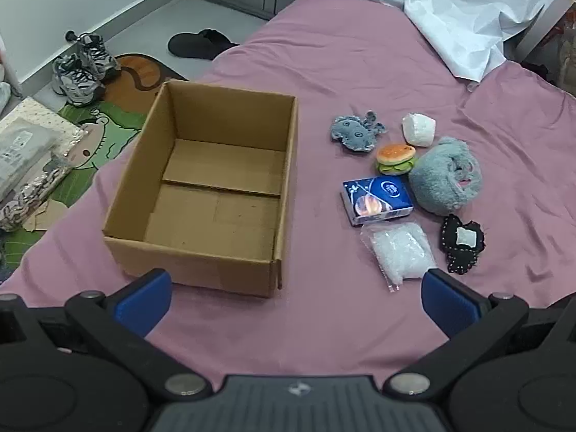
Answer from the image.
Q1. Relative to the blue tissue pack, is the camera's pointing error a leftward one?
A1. yes

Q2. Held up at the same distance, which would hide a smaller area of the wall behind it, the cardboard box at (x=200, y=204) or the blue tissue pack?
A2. the blue tissue pack

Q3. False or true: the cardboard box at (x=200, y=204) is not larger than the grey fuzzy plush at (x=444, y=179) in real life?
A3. false

